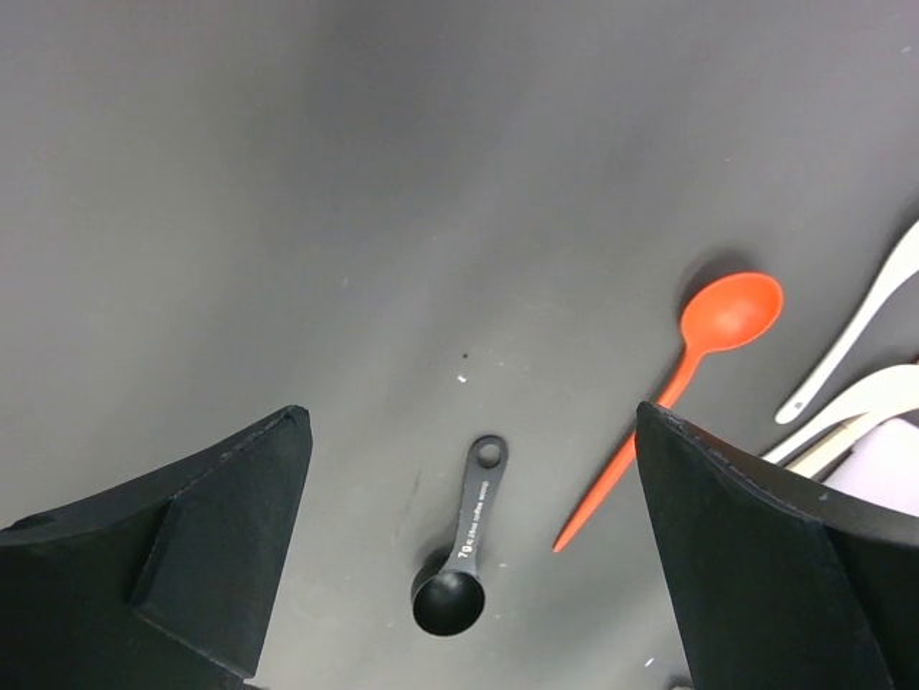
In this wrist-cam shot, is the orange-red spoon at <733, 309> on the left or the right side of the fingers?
right

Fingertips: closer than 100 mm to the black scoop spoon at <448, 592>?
no

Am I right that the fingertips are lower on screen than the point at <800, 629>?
no

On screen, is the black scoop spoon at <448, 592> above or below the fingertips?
below

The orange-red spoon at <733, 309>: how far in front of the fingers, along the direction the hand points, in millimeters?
about 90 mm

